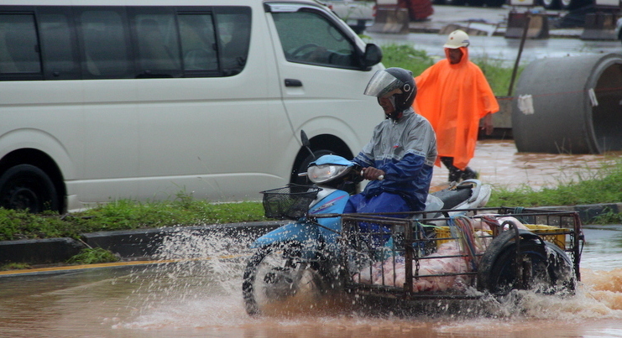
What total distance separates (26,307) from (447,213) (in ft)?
9.11

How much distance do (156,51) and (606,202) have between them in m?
5.03

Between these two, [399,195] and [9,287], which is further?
[9,287]

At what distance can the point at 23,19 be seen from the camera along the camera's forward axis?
1548 cm

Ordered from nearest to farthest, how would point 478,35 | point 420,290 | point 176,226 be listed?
point 420,290, point 176,226, point 478,35

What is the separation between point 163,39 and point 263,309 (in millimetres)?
6653

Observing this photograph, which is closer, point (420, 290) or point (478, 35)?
point (420, 290)

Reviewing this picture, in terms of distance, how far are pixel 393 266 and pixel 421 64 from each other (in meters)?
29.9

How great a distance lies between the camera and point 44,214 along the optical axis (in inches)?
603

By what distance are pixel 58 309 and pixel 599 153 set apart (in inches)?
633

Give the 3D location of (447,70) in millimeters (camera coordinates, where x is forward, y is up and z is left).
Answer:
(19665, 1095, -1512)

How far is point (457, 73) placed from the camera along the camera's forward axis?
19508mm

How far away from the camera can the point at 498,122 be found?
31314 mm

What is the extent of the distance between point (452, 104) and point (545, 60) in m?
8.16

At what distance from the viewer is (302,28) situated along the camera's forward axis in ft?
59.6

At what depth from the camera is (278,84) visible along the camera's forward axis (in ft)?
57.6

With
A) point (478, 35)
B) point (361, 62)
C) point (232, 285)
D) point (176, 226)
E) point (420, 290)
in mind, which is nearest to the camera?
point (420, 290)

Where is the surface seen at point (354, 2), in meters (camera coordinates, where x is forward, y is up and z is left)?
(70.11, 6.55, -1.72)

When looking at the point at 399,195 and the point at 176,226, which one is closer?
the point at 399,195

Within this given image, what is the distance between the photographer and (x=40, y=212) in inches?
628

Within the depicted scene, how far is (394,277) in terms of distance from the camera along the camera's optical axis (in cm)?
976

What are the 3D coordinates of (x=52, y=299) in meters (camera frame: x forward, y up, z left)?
(11.89, -0.87, 1.73)

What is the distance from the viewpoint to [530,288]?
410 inches
